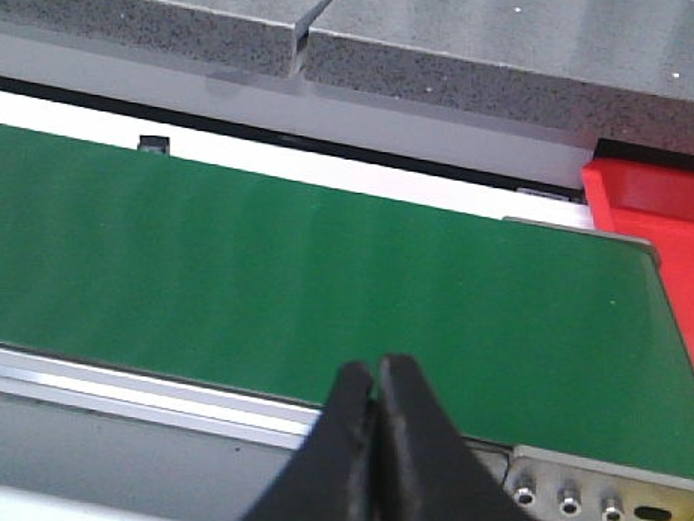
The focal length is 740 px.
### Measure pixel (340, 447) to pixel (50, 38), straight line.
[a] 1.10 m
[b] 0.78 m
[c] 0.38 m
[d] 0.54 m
d

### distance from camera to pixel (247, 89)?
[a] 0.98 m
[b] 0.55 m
b

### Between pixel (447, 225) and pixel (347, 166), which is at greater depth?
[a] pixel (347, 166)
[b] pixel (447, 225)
a

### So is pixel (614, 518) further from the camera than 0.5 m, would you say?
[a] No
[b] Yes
a

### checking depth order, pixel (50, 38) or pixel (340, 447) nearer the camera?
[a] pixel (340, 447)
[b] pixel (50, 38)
a

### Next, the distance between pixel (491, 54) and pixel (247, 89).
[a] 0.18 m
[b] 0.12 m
a

